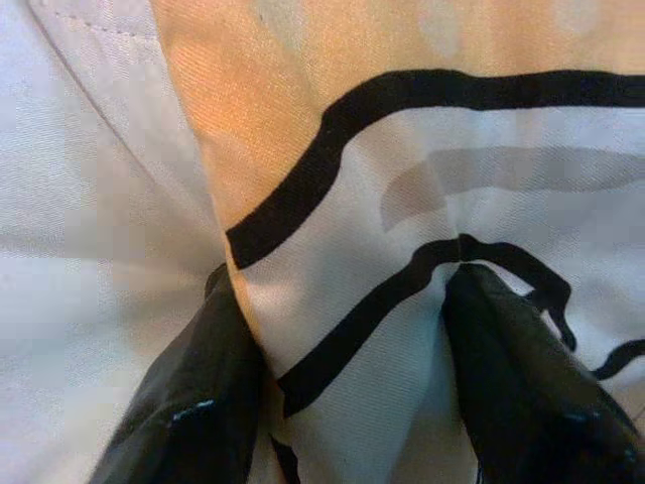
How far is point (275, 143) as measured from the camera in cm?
6.3

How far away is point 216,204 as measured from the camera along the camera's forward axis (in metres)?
0.068

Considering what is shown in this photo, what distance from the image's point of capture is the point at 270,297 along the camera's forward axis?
0.219 ft

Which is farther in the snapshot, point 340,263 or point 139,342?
point 139,342

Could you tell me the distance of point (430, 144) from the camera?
7.6 cm

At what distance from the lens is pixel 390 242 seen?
0.248 feet

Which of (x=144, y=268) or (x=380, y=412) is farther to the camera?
(x=144, y=268)

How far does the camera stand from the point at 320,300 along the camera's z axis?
6.9cm

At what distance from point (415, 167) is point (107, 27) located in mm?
63

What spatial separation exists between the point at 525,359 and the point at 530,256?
0.035 meters

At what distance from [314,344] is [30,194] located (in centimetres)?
6.8

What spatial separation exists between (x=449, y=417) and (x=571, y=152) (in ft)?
0.189

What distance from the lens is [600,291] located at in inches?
3.71

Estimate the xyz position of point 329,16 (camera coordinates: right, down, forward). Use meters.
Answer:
(0.000, -0.036, 0.064)

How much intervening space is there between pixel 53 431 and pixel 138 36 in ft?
0.294

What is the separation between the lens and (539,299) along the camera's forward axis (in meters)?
0.093

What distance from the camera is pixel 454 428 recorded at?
0.266 ft

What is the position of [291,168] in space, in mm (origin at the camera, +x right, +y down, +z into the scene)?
(-5, -11, 64)

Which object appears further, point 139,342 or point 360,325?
point 139,342

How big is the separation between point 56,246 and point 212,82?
0.057 metres

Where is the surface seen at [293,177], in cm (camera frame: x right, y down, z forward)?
(-0.5, -1.0, 6.4)
